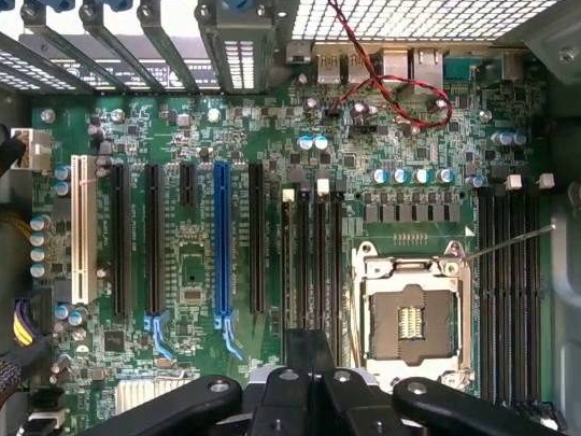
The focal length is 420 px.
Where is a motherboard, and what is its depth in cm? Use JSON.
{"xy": [207, 225], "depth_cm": 25.9}
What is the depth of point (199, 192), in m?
0.259
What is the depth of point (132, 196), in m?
0.258
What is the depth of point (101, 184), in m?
0.256
